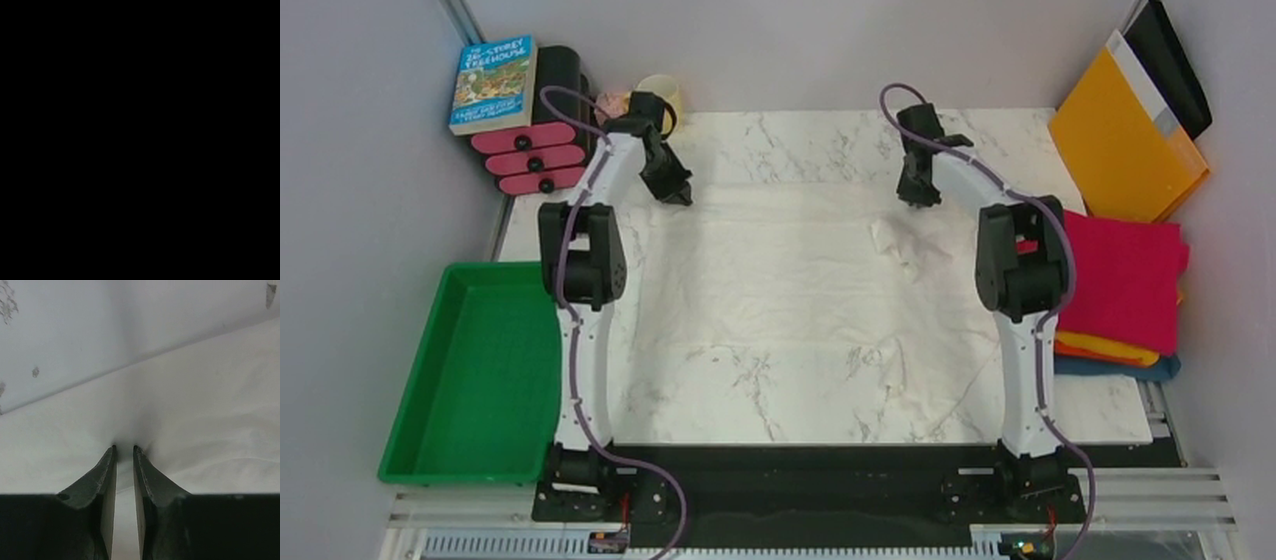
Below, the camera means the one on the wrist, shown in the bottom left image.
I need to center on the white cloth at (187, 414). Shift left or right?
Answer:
right
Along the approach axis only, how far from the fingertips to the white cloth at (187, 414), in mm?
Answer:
around 15 millimeters
